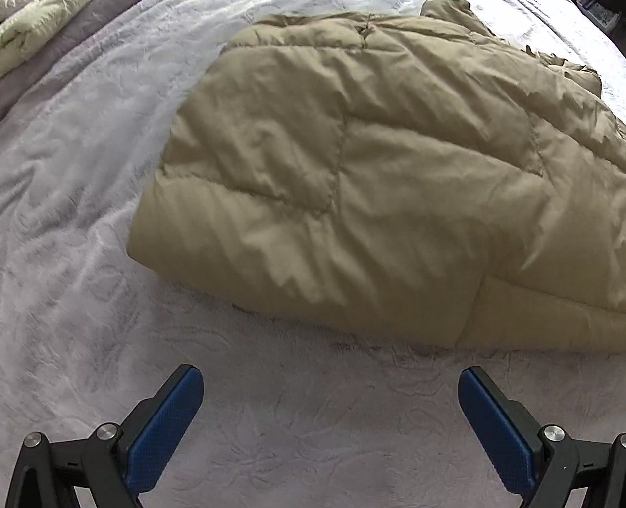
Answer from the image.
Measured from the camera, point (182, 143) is 0.162 m away.
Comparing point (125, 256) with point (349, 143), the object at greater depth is point (125, 256).
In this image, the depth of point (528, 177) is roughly 0.131 m.
